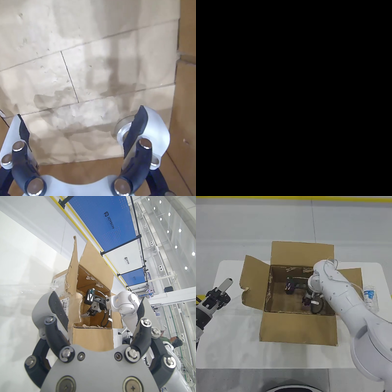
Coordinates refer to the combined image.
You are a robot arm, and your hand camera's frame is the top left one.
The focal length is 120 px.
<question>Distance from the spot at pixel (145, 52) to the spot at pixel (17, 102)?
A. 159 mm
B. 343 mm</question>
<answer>A</answer>
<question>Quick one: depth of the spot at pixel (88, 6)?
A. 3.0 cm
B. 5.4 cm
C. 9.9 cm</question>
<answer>C</answer>
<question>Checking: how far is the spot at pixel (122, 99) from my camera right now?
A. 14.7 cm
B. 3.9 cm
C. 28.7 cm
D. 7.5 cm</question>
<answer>A</answer>
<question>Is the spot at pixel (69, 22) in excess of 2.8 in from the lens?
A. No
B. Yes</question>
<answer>B</answer>
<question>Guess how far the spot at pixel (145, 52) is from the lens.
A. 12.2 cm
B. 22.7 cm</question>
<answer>A</answer>
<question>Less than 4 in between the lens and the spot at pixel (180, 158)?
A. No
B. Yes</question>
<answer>A</answer>
